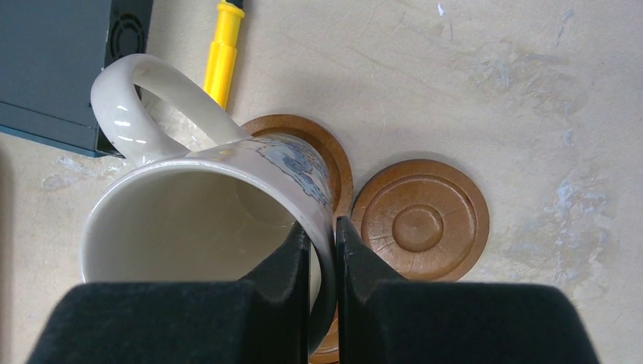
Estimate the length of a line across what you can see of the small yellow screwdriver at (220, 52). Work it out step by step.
Actual size ≈ 1.8 cm
Edges: (210, 50), (236, 55)
Size in the image = √((236 − 210)² + (55 − 50)²) = 26 px
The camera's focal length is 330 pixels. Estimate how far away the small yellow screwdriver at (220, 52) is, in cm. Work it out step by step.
Distance from the camera = focal length × actual size ÷ size in the image = 330 × 1.8 ÷ 26 = 22.8 cm
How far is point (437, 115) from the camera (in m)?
0.249
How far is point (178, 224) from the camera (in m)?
0.155
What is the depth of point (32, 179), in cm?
27.0
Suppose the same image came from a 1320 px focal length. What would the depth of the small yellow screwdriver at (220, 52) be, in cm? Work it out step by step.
Distance from the camera = focal length × actual size ÷ size in the image = 1320 × 1.8 ÷ 26 = 91.4 cm
